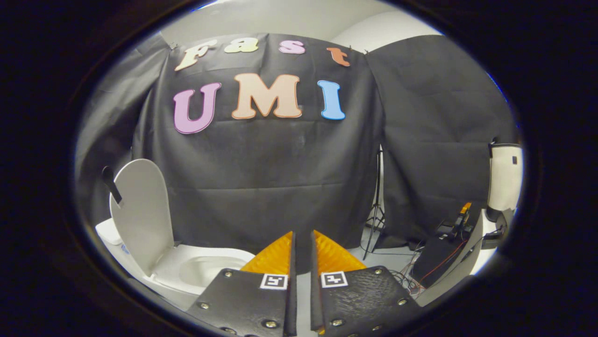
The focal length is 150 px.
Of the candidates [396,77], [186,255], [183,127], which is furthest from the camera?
[396,77]

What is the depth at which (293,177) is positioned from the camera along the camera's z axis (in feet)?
2.624

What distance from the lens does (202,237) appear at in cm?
73.0

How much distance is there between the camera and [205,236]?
733mm

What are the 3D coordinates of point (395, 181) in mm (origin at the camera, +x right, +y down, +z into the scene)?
(634, 56, 909)

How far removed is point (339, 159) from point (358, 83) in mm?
662

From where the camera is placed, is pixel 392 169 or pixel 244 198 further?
pixel 392 169

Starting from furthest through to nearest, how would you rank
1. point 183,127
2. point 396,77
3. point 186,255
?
point 396,77 > point 183,127 > point 186,255

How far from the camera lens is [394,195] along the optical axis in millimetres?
908

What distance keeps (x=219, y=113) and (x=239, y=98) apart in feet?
0.459

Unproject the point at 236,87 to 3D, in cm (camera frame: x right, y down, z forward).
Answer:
(-35.7, -54.3, 65.3)

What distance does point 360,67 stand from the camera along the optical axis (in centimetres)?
83.8

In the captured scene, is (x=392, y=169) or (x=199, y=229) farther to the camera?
(x=392, y=169)

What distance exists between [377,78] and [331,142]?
79.2 cm

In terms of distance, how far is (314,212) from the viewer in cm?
83.5

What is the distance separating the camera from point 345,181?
84.9 centimetres

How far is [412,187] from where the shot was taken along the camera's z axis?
79.0cm

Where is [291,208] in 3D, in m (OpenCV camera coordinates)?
(-0.056, 0.208, 0.811)

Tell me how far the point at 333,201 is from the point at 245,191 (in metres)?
0.489

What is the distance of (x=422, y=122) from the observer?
2.258 feet

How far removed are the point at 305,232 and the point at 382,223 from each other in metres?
0.696

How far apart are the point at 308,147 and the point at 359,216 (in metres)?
0.659

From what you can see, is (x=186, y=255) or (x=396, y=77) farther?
(x=396, y=77)
